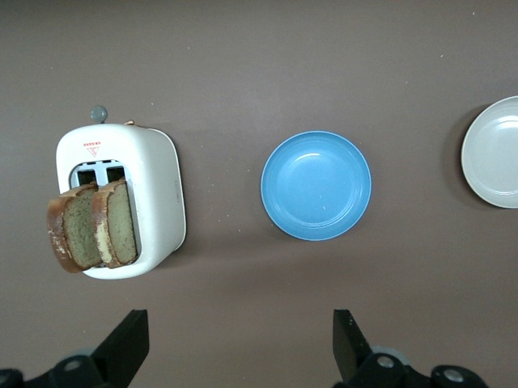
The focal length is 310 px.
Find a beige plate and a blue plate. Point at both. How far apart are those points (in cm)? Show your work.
Beige plate: pixel (496, 151), depth ≈ 55.6 cm
Blue plate: pixel (316, 187), depth ≈ 58.0 cm
Gap across the image ≈ 32.4 cm
Depth gap = 58.0 − 55.6 = 2.4 cm
Straight-line distance = √(gap across the image² + depth gap²) = √(32.4² + 2.4²) = 32.5 cm
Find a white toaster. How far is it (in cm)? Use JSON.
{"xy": [154, 203], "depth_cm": 45.1}
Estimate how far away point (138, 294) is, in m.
0.62
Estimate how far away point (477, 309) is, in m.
0.61
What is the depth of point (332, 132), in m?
0.55
